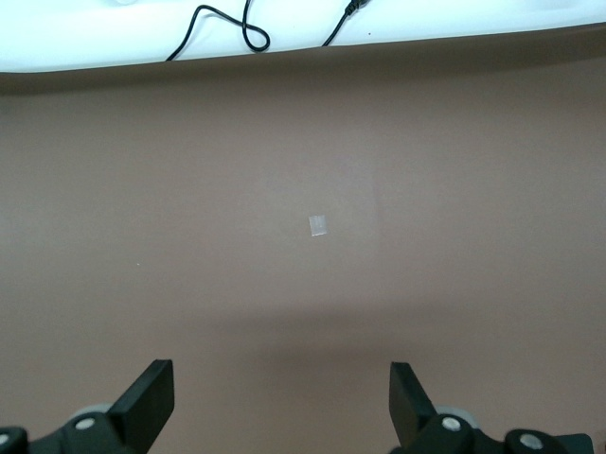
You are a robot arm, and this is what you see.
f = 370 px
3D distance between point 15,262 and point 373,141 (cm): 61.3
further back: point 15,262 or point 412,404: point 15,262
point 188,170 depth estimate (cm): 58.4
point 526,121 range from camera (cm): 55.1
